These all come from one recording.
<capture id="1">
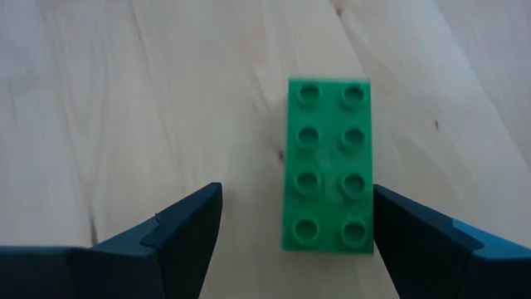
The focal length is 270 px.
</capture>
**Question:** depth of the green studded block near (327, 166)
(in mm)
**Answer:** The camera sees the green studded block near (327, 166) at a depth of 98 mm.

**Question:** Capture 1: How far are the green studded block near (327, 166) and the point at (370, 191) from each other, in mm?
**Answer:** The green studded block near (327, 166) and the point at (370, 191) are 17 mm apart.

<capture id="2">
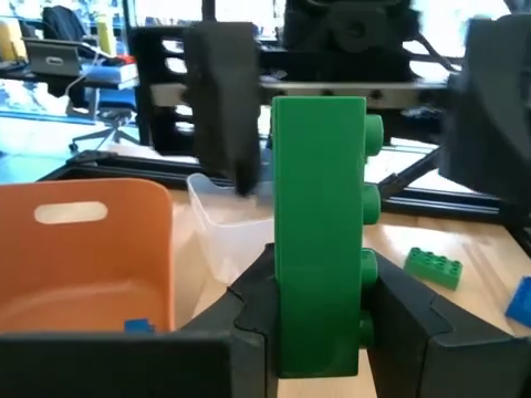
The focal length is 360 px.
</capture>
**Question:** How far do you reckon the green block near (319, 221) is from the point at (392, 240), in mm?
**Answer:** Straight-line distance, the green block near (319, 221) to the point at (392, 240): 462 mm.

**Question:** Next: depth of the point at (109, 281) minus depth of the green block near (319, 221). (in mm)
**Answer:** The additional distance from the camera to the point at (109, 281), beyond the green block near (319, 221), is 308 mm.

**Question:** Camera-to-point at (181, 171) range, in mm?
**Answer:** The point at (181, 171) is at a depth of 632 mm.

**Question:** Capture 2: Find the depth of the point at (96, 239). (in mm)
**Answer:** The z-distance from the camera to the point at (96, 239) is 366 mm.

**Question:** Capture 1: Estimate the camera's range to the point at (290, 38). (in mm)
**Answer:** The camera sees the point at (290, 38) at a depth of 148 mm.

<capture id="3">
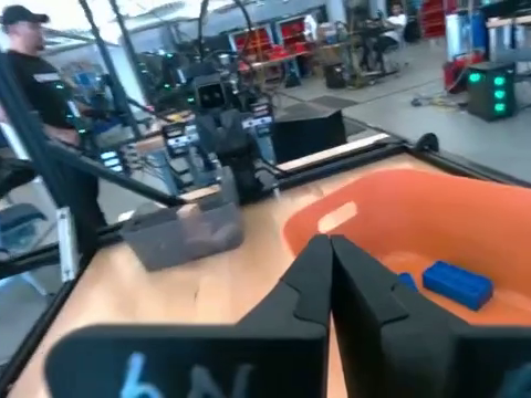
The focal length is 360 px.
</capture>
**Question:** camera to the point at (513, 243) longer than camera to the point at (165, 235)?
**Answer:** no

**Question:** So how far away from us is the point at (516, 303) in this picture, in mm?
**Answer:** The distance from the camera to the point at (516, 303) is 333 mm.

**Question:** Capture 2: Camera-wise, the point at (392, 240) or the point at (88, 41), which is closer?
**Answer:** Of the point at (392, 240) and the point at (88, 41), nearest the camera position is the point at (392, 240).

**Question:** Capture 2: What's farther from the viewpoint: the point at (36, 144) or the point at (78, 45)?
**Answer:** In terms of distance to the camera, between the point at (36, 144) and the point at (78, 45) the larger belongs to the point at (36, 144).

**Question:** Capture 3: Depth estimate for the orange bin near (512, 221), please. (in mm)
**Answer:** The orange bin near (512, 221) is at a depth of 328 mm.

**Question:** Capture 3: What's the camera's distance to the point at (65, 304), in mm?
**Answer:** Along the camera's viewing axis, the point at (65, 304) is 591 mm out.

